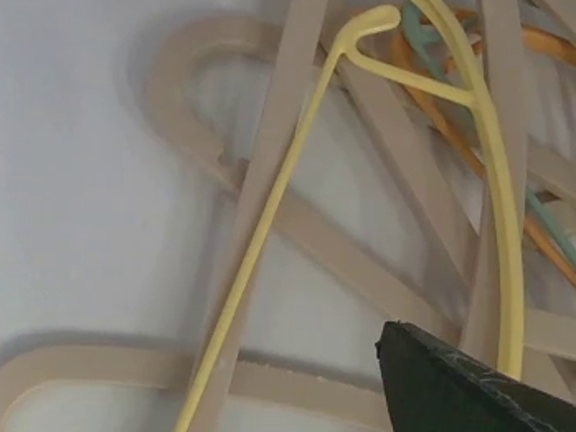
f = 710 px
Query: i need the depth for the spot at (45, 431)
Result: 268 millimetres
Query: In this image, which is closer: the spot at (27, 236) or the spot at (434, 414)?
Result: the spot at (434, 414)
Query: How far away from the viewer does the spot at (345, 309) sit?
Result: 306 millimetres
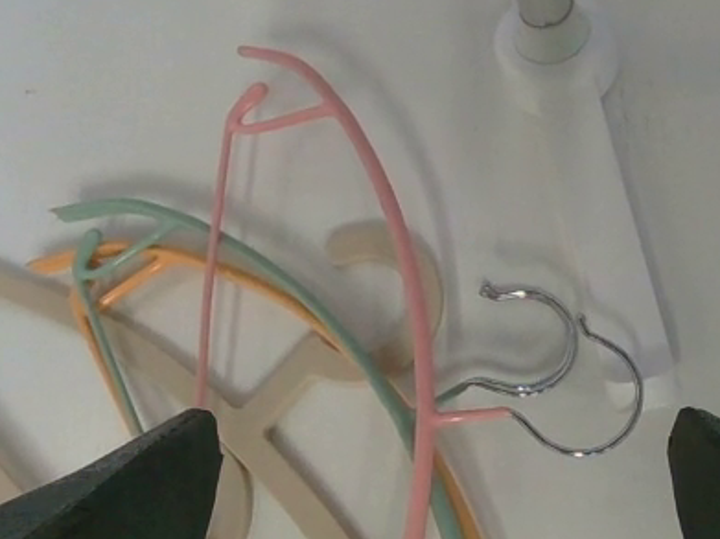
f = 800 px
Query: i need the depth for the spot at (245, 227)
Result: 428 millimetres
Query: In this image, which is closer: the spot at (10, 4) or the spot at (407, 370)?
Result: the spot at (407, 370)
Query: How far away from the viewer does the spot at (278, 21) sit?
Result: 480 millimetres
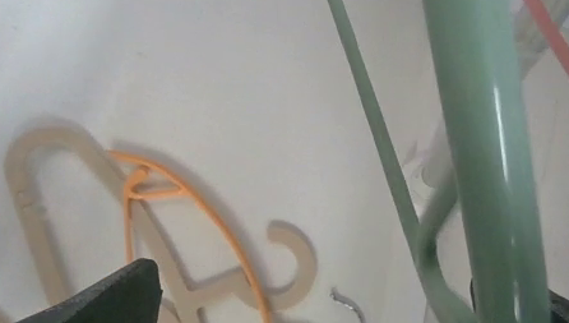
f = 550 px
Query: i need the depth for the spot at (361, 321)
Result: 481 millimetres
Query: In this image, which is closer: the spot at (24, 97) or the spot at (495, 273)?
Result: the spot at (495, 273)
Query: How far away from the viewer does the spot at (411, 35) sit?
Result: 596 millimetres
